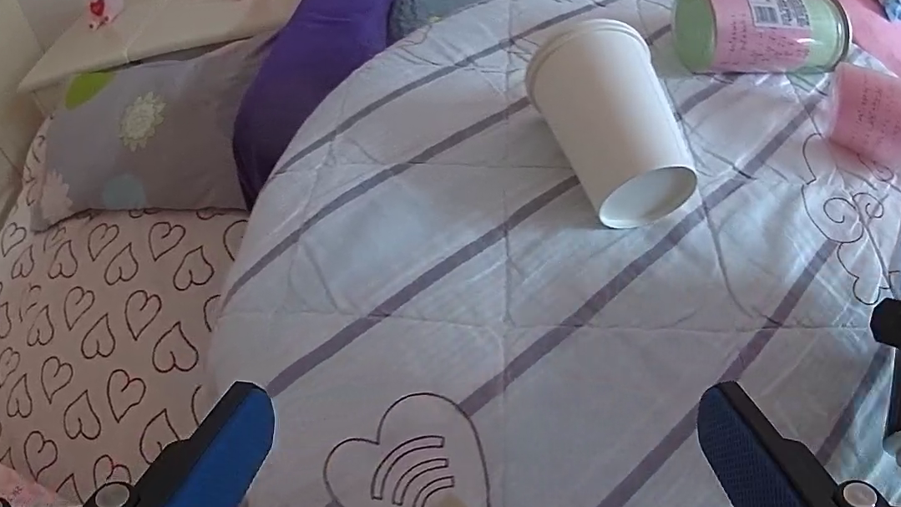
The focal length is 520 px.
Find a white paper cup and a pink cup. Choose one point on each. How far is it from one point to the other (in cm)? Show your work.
White paper cup: at (593, 82), depth: about 24.0 cm
Pink cup: at (876, 112), depth: about 24.9 cm
Gap across the image: about 19.6 cm
Depth gap = 24.9 - 24.0 = 0.9 cm
Total distance = sqrt(gap across the image^2 + depth gap^2) = sqrt(19.6^2 + 0.9^2) = 19.6 cm
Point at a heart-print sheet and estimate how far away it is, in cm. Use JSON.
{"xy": [73, 376], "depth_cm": 65.9}
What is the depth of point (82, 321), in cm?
72.1
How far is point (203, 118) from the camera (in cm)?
80.2
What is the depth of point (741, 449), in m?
0.088
